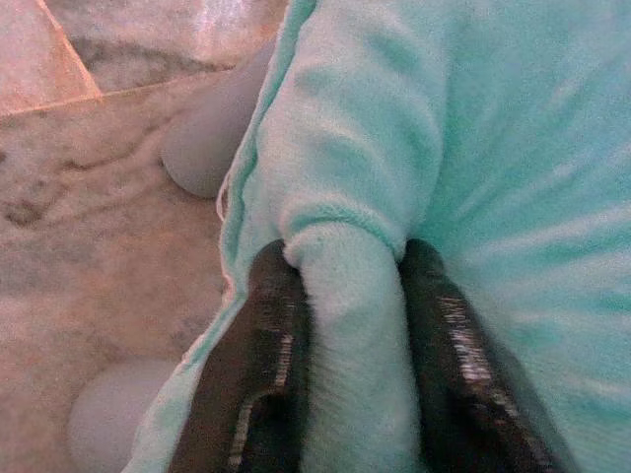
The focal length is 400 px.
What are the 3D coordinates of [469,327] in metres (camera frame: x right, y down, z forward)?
(0.024, 0.014, 0.063)

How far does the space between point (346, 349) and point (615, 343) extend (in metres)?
0.057

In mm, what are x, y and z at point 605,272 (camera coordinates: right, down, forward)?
(65, 7, 91)

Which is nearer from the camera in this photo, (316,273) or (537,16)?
(316,273)

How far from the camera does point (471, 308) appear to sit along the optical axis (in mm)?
68

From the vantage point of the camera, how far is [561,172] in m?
0.101

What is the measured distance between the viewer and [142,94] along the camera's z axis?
16.80 inches

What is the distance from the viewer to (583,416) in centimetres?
7.3

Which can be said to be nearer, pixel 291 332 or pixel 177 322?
pixel 291 332

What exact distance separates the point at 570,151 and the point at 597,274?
32 millimetres

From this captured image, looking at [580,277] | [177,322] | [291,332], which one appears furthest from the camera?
[177,322]

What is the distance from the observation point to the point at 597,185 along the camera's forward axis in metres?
0.099

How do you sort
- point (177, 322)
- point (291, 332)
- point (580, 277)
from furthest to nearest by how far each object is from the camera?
point (177, 322) > point (580, 277) > point (291, 332)

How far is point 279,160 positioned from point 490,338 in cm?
5.6

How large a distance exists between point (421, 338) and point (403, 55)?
0.065 meters

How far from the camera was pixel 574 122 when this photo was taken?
0.102m

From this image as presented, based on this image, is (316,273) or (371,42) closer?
(316,273)

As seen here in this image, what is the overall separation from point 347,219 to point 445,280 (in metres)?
0.021

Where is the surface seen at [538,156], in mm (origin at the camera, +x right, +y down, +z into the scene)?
(57, -22, 103)

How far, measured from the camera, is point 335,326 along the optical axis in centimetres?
6.5

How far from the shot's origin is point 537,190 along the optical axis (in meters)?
0.102

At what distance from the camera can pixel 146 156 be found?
410 mm

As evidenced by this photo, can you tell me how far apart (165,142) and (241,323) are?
39.9 cm
